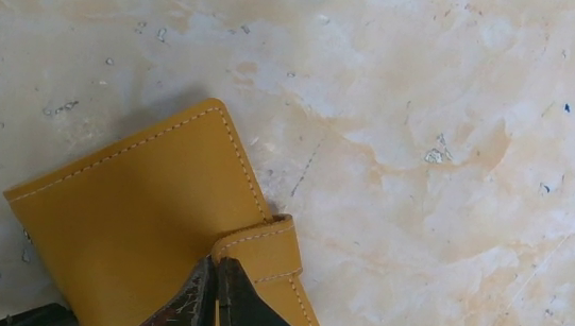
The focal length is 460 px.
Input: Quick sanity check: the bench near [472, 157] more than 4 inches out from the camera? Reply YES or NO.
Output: YES
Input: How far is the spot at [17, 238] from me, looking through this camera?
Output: It's 5.7 inches away.
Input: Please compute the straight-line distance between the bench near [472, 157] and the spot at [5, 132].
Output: The distance is about 6.9 inches.
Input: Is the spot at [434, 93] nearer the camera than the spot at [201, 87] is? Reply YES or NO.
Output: NO
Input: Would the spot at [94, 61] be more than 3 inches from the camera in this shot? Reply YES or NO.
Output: YES
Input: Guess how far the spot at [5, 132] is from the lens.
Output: 5.5 inches from the camera.
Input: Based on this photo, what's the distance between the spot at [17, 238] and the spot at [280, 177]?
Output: Around 3.7 inches, point to point.
